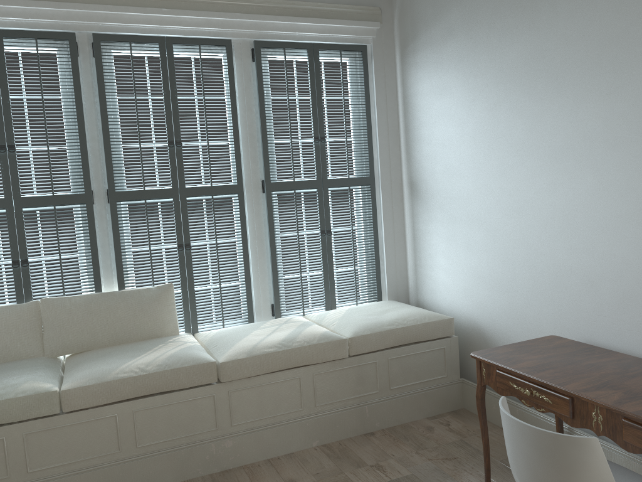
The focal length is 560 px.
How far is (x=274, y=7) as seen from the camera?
3825 mm

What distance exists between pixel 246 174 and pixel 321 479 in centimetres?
203

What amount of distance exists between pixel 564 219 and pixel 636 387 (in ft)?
3.32

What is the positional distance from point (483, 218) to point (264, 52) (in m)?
1.87

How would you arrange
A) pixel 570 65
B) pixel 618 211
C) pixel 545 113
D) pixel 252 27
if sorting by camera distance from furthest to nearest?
pixel 252 27, pixel 545 113, pixel 570 65, pixel 618 211

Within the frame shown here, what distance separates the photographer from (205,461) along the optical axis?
302 centimetres

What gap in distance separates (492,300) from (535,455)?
5.82 feet

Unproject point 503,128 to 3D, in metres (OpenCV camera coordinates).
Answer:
(1.05, -0.65, 3.22)

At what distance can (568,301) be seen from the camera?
290 cm

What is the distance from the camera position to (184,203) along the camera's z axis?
11.9 ft

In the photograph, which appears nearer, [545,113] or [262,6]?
[545,113]

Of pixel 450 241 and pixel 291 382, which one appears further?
pixel 450 241

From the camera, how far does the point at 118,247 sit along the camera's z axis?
350 cm

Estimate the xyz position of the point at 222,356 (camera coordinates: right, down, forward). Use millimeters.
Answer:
(-548, 638, 3084)

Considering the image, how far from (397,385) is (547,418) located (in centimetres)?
89

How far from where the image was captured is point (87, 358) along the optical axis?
3.18 m

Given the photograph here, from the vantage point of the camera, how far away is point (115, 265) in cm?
355

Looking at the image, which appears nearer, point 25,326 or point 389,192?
point 25,326

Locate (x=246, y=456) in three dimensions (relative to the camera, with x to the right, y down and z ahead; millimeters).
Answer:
(-415, 1204, 3108)

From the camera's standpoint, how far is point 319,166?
4.00m

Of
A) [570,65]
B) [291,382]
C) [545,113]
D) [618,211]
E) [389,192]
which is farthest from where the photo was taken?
[389,192]

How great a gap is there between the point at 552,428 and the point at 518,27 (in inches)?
85.4

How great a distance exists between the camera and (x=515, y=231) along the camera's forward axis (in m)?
3.20
